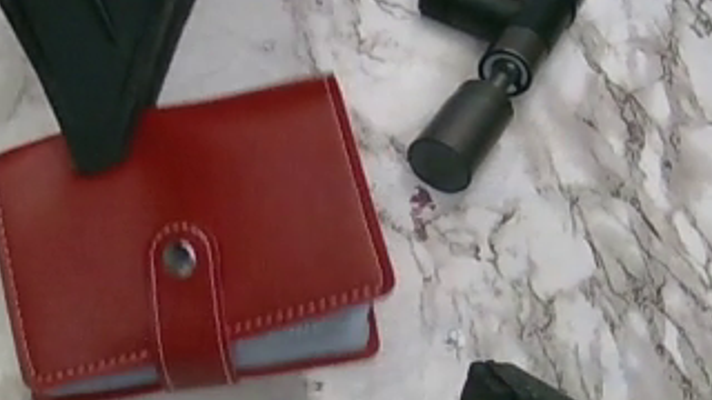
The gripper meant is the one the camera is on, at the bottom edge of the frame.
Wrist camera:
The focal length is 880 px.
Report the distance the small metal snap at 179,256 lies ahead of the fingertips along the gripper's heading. Approx. 7.1 centimetres.
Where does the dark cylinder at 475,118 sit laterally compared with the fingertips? Maybe 9.4 centimetres to the right.
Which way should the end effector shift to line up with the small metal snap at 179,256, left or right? Left.
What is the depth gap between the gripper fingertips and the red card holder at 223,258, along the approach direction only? 7.0 centimetres from the fingertips.
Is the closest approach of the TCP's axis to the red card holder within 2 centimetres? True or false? False.
